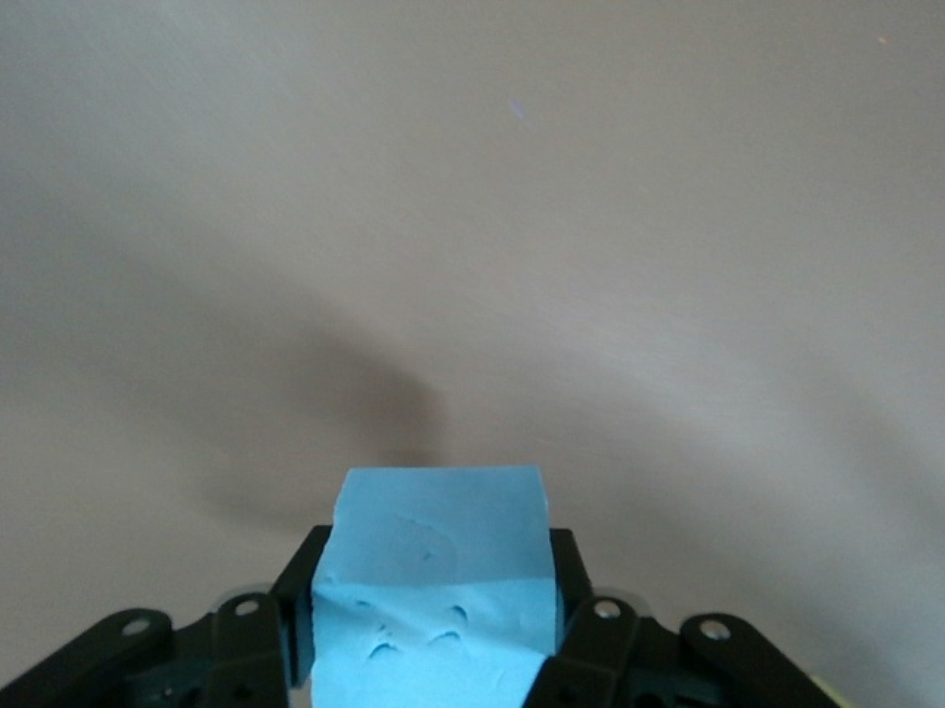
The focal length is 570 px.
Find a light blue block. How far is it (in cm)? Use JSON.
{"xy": [434, 590], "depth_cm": 12.9}
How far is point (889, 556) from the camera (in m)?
0.29
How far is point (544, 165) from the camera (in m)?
0.22
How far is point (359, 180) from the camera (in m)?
0.21
